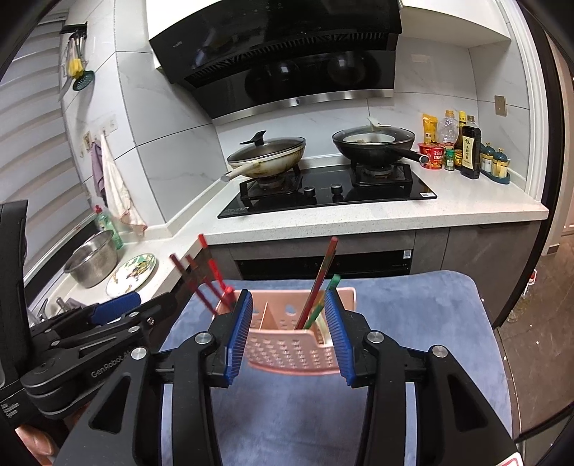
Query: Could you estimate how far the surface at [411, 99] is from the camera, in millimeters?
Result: Approx. 782 mm
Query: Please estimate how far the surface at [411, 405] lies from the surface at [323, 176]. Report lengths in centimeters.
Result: Approx. 85.7 cm
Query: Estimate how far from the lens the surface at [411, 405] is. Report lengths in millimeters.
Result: Approx. 223 mm
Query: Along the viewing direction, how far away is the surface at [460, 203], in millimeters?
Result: Approx. 535 mm
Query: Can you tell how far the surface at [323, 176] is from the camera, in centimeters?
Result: Approx. 90.5 cm
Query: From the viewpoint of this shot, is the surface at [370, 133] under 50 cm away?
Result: No
